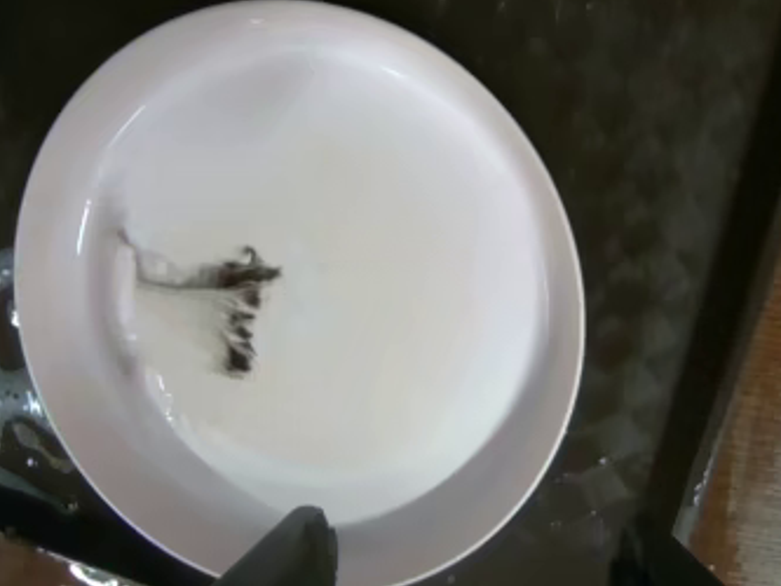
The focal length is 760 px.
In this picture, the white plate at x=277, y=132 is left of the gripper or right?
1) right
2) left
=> 2)
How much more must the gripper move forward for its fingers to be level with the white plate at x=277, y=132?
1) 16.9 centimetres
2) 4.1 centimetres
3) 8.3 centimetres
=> 1)
